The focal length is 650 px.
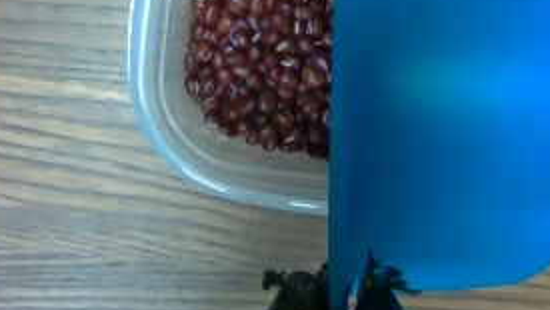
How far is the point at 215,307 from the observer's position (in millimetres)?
300

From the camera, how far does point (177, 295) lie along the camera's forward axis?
11.74 inches

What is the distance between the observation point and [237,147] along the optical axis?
0.233 meters

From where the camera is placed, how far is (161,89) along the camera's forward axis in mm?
209

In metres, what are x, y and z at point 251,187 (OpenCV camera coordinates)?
(-0.007, 0.010, 0.214)

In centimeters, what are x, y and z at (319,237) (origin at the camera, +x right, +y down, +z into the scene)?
(2.0, 3.5, 29.3)

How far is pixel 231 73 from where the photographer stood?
22.9cm

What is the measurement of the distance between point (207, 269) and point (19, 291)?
7.9 centimetres

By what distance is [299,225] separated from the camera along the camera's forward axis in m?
0.291

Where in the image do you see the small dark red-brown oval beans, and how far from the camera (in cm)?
(263, 15), 22.2 cm

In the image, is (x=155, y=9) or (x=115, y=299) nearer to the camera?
(x=155, y=9)

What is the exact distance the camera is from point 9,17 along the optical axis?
0.272 m

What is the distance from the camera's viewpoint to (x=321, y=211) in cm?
21.9

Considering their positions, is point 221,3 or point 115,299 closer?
point 221,3

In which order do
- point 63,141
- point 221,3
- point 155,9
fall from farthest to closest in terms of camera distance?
point 63,141
point 221,3
point 155,9

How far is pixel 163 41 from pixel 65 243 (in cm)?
12.4

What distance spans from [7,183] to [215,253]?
0.091 meters

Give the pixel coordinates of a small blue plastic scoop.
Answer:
[469,85]

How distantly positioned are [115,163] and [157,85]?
8.7 centimetres
